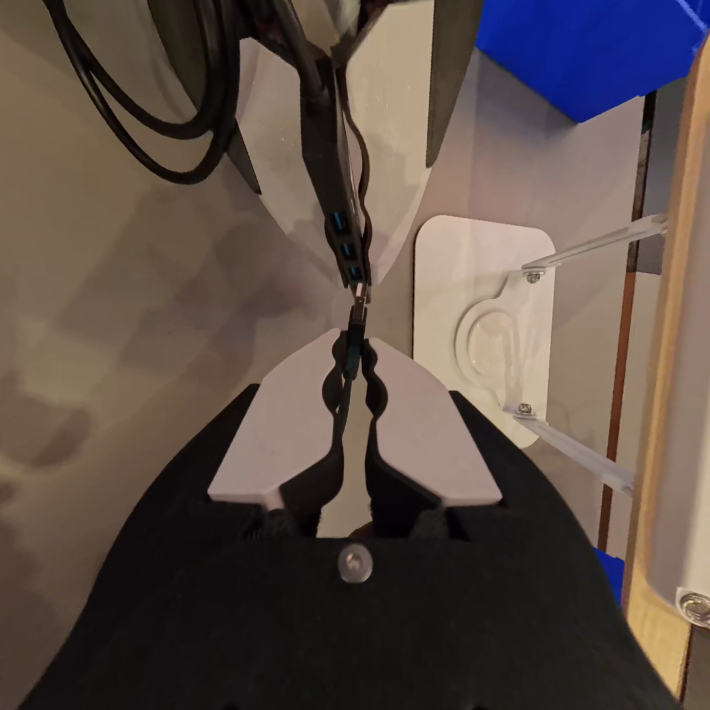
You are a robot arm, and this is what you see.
the point at [656, 478] vs the point at [350, 93] nearer	The point at [350, 93].
est. distance the hub at [347, 246] to the black USB plug at [356, 326]	0.034 m.
lens-to-point at [653, 300] distance	0.382 m.
camera range gap the point at [119, 197] over the black USB plug at [356, 326]	0.053 m.
distance from camera to the hub at [347, 246]	0.123 m.
straight-line distance the point at [656, 478] to the point at [623, 164]	0.376 m.
